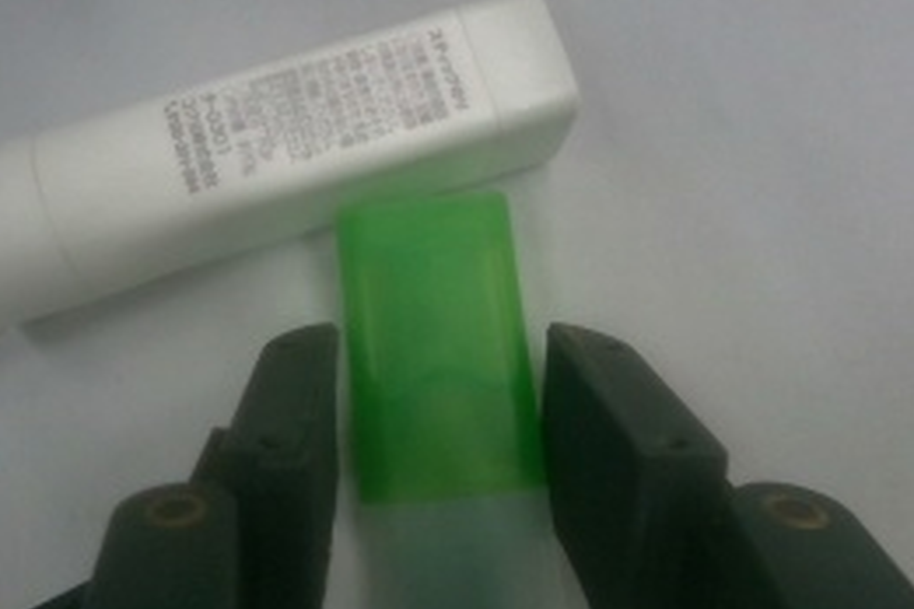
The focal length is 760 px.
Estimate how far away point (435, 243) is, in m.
0.100
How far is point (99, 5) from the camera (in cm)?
12.6
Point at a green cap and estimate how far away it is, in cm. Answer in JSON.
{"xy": [439, 351], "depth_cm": 9.7}
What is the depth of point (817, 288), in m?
0.113
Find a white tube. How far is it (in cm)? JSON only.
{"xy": [47, 218], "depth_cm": 9.6}
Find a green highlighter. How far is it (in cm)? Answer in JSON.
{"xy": [449, 463], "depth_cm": 9.5}
